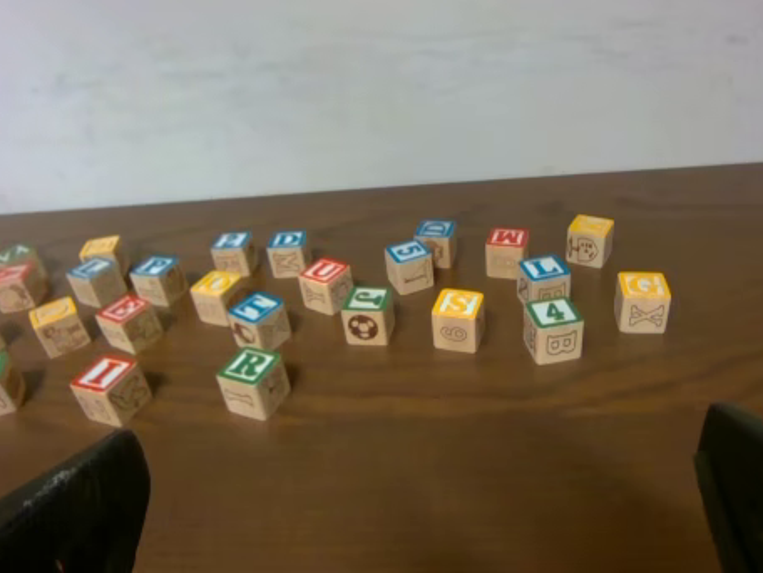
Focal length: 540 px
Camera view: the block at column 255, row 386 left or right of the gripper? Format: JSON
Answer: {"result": "left"}
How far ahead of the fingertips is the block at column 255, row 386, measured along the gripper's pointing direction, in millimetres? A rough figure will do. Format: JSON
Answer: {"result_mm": 188}
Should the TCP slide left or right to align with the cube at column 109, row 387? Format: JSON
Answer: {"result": "left"}
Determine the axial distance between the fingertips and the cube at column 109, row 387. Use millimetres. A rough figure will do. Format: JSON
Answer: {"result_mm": 195}
